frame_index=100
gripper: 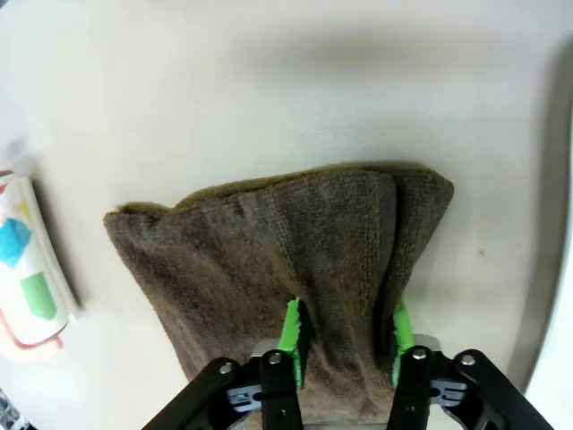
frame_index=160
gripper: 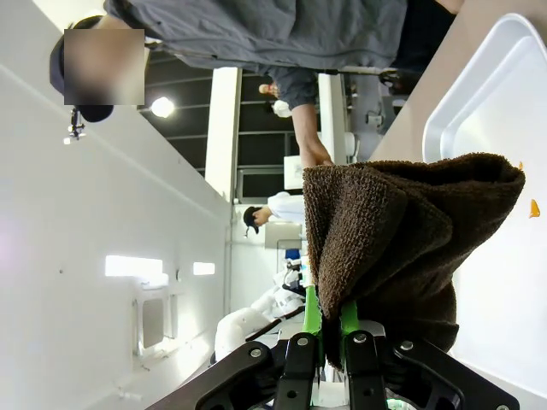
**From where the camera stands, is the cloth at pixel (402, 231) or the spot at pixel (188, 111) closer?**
cloth at pixel (402, 231)

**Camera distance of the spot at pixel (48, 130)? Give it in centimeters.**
161.8

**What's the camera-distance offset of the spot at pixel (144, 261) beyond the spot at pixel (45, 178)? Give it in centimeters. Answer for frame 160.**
120.0

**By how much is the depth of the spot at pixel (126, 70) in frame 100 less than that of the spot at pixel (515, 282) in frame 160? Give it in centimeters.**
10.0

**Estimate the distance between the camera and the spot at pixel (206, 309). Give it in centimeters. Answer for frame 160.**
437.7

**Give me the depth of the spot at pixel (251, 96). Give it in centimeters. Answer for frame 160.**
586.1

